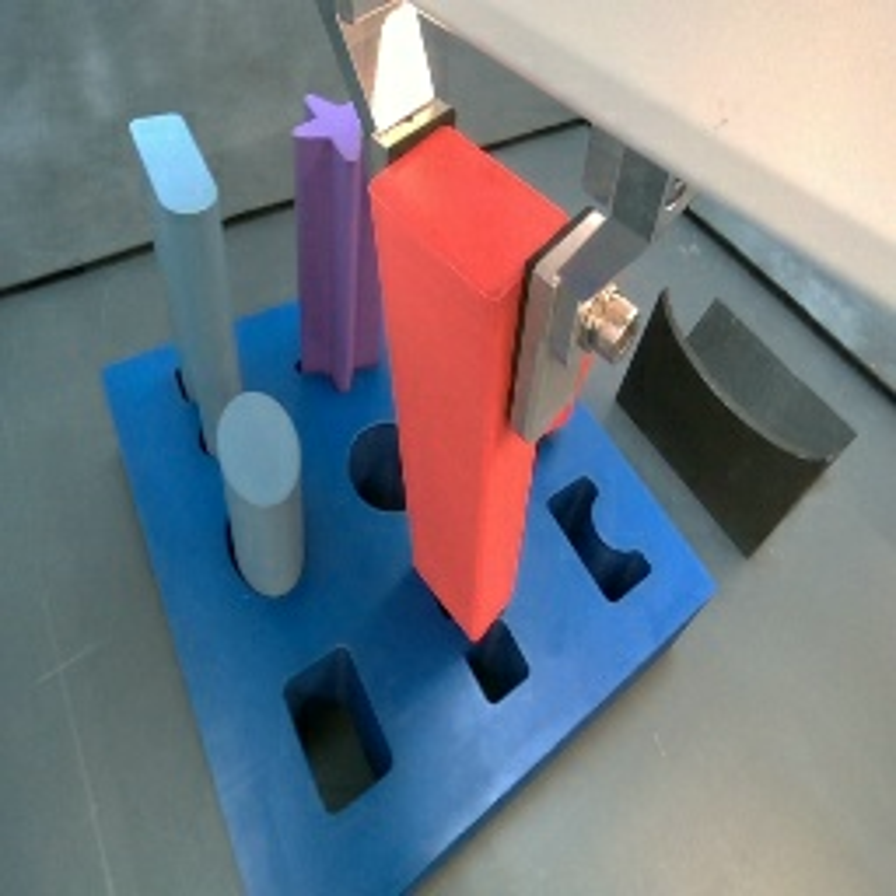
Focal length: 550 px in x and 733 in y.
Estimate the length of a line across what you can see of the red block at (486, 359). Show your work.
True size ≈ 14.2 cm
Opposite edges: (460, 135), (513, 591)
Apparent size = √((513 − 460)² + (591 − 135)²) = 459 px
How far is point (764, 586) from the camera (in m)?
0.340
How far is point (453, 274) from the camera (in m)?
0.114
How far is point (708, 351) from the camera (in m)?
0.422
